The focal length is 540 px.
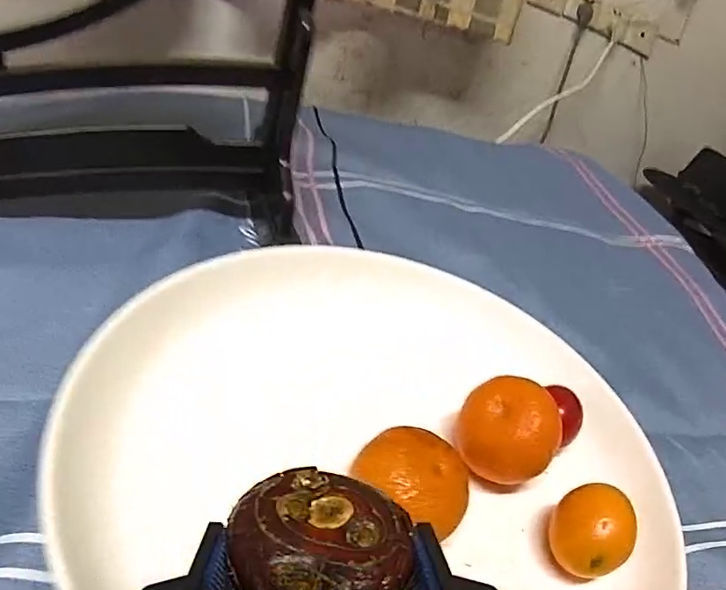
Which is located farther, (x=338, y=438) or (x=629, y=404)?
(x=629, y=404)

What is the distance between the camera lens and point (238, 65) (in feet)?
0.94

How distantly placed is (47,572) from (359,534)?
0.384 ft

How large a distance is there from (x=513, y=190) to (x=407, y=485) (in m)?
0.40

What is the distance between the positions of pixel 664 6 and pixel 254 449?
129.8cm

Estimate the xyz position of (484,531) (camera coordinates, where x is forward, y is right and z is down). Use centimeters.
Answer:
(20.0, 5.1, 9.3)

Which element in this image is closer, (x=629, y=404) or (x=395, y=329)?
(x=395, y=329)

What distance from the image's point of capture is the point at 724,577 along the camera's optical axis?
208 millimetres

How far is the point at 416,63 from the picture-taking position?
0.99 m

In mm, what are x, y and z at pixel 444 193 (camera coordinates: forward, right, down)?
(458, 70, -89)

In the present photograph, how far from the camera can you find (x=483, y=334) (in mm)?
279

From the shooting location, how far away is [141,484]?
17.1 cm

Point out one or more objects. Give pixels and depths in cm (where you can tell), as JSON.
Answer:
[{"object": "white plate", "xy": [238, 355], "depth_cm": 23.3}, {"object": "dark brown water chestnut", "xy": [322, 557]}]

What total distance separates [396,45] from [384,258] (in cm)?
82.4

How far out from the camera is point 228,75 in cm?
28.8

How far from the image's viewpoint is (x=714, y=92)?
1.11m

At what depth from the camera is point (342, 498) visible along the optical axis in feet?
0.35

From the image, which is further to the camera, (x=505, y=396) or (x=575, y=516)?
(x=505, y=396)
